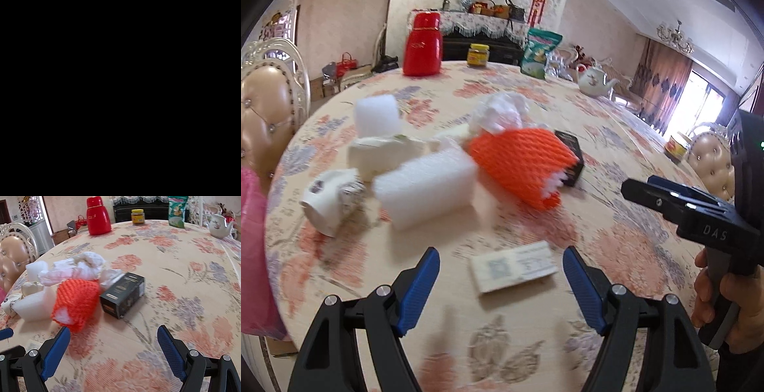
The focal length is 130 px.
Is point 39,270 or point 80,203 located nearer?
point 39,270

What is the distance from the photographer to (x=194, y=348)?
15.2cm

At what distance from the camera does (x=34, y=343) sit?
6.58 inches

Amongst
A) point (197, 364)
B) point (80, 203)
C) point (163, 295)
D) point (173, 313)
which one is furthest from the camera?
point (80, 203)

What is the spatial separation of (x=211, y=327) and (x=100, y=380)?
198 millimetres

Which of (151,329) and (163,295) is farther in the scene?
(163,295)

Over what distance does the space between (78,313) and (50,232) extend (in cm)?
434.8

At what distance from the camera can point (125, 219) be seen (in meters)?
2.038

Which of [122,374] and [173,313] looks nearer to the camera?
[122,374]

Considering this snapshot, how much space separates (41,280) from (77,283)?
67 mm

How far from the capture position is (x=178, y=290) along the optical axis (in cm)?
25.1

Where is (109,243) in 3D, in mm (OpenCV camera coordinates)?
(-48, -213, 506)

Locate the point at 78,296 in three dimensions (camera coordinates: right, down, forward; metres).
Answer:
(-0.060, 0.003, 0.174)

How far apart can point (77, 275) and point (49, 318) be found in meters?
0.109

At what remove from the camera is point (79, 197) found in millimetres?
2889

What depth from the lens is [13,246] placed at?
485mm

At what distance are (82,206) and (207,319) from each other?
424.7 cm

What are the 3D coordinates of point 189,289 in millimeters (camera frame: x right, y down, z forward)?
(154, -10, 248)

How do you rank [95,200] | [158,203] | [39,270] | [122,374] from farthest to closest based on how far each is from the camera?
[158,203] > [95,200] > [39,270] > [122,374]

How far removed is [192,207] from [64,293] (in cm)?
277.5

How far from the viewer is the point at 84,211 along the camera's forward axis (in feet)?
10.545

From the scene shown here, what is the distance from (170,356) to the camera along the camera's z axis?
83 millimetres

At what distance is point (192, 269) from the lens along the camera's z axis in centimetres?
30.4
